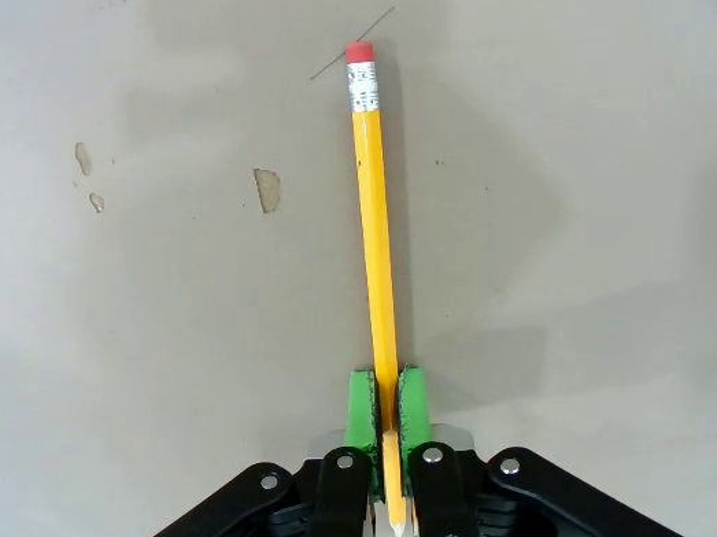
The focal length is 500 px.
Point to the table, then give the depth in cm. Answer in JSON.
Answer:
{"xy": [133, 345], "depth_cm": 15.6}

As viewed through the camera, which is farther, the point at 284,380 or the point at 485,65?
the point at 284,380

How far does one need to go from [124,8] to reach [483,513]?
0.521 feet

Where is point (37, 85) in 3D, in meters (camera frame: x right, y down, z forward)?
(-0.099, -0.056, 0.123)

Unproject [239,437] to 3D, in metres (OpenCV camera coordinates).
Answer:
(-0.043, 0.061, 0.169)

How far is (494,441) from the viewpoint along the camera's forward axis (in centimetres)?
16.6

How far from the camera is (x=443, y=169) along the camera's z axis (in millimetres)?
131

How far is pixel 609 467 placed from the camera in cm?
17.2

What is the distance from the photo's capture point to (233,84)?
124mm

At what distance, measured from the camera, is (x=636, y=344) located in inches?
5.90

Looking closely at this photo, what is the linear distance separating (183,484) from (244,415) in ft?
0.169

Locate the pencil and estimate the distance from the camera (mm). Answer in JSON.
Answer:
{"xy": [373, 222], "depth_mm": 130}

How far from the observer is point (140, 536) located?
20.0 cm

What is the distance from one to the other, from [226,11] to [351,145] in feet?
0.164

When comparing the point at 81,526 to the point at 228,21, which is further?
the point at 81,526

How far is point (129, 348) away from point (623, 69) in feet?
0.583

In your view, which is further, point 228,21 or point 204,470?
point 204,470

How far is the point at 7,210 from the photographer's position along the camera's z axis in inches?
5.46

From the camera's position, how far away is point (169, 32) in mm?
118
